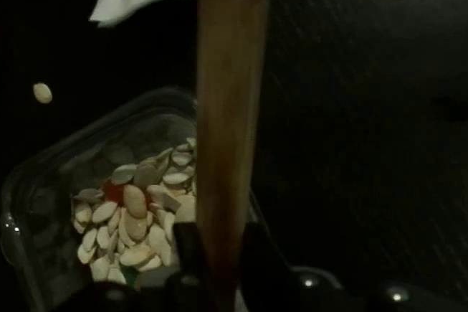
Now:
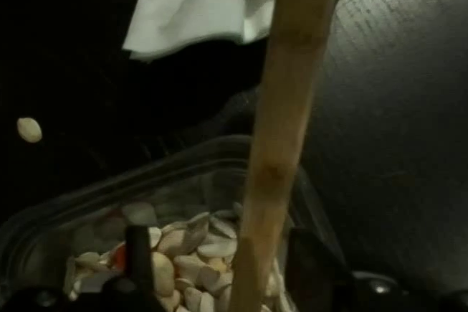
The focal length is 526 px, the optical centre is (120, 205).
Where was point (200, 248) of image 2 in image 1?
[164, 178]
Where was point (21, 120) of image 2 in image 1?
[35, 86]
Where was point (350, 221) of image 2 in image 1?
[295, 138]
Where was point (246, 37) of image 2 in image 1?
out of view
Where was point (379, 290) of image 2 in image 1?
on the gripper
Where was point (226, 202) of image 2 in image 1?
[183, 138]
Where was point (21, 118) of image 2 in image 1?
[35, 84]
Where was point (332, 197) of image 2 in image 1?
[280, 119]
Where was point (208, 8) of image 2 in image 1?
out of view
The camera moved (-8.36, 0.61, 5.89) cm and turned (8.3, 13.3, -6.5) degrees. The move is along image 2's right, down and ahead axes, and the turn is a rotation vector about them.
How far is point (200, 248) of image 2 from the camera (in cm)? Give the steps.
In image 1: (164, 178)
Lens distortion: small
With the camera's turn undone = (164, 178) rotated by (-8.3, -13.3, 6.5) degrees = (40, 253)
Shift in x = 40 - 200 = -160 px
Pixels from centre = 40 - 120 = -80 px
Depth = (focal length * move right - pixels from centre * move ahead) / shift = (526 * (-8.36) - (-80) * 5.89) / (-160) = (-4397.36 - (-471.2)) / (-160) = -3926.16 / (-160) = 24.5 cm
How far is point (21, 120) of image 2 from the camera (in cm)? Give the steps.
In image 1: (35, 86)
Lens distortion: small
With the camera's turn undone = (35, 86) rotated by (-8.3, -13.3, 6.5) degrees = (-83, 143)
Shift in x = -83 - 21 = -104 px
Pixels from centre = -83 - 120 = -203 px
Depth = (focal length * move right - pixels from centre * move ahead) / shift = (526 * (-8.36) - (-203) * 5.89) / (-104) = (-4397.36 - (-1195.67)) / (-104) = -3201.69 / (-104) = 30.8 cm
